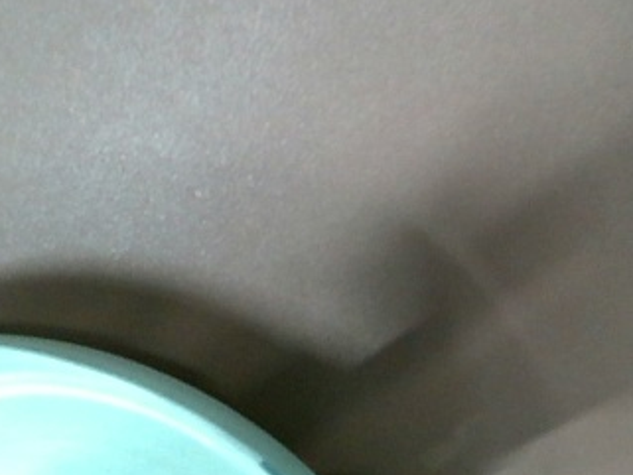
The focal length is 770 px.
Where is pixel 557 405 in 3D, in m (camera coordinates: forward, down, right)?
(0.175, 0.040, 0.057)

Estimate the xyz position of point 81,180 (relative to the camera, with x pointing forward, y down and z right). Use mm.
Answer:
(182, -13, -54)

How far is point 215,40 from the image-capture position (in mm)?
163

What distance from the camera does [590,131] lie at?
0.151 m

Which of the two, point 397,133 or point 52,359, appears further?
point 52,359

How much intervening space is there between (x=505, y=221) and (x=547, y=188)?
0.037ft

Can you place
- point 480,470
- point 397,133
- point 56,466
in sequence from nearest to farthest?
point 397,133 → point 480,470 → point 56,466

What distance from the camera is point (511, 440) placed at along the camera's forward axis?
0.595ft

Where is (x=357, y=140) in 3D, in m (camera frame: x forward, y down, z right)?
(0.163, -0.020, 0.009)

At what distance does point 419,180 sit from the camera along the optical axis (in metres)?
0.163

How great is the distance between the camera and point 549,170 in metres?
0.156

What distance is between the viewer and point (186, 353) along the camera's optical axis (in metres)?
0.194

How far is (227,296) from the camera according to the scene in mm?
185

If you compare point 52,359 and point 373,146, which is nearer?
point 373,146

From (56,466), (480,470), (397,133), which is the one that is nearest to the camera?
(397,133)

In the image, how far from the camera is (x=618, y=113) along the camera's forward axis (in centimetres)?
14.9

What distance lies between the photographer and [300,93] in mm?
163

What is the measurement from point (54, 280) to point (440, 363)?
0.098 meters

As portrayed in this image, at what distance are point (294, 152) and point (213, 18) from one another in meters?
0.032

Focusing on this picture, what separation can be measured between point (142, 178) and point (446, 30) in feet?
0.248

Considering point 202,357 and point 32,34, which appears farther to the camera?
point 202,357

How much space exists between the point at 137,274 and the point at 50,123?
40mm

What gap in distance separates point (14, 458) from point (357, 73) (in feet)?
0.474
